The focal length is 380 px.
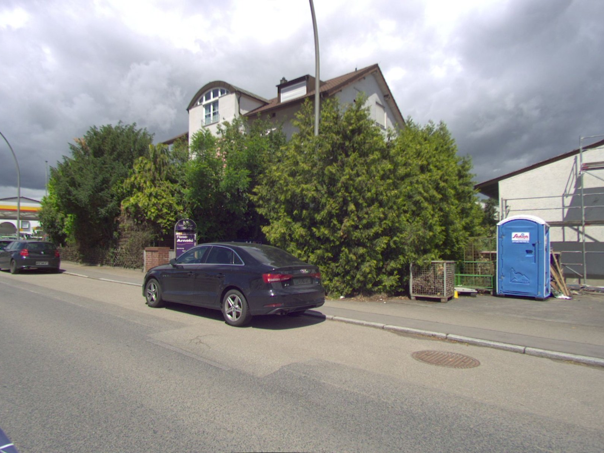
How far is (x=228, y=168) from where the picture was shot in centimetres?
1634

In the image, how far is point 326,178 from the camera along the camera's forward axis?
9147 mm

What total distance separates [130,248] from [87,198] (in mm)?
3032

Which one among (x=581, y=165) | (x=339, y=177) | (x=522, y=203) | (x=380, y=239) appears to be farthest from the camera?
(x=522, y=203)

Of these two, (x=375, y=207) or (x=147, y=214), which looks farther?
(x=147, y=214)

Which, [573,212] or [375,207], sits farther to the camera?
[573,212]

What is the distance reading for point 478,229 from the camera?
1455 centimetres

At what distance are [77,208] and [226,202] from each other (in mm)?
7260

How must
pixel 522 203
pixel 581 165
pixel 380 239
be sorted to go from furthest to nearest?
pixel 522 203 → pixel 581 165 → pixel 380 239

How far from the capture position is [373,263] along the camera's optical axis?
956 cm

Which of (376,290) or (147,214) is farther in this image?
(147,214)

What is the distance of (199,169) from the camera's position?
47.8 ft

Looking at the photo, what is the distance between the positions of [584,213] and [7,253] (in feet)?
75.5

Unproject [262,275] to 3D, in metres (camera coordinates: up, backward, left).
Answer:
(-0.77, -6.04, 0.64)

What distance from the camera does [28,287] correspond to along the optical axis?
10.7 meters

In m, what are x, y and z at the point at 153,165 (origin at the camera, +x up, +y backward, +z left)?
(2.71, -16.64, 6.72)

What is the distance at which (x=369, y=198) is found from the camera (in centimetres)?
900

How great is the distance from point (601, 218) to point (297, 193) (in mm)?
12170

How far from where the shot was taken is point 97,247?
20.8 m

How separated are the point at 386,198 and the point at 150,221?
10.8 meters

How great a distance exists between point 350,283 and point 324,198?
2.06m

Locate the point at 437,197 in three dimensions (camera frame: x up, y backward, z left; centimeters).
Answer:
(81, -1120, -390)

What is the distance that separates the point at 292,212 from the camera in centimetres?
1033
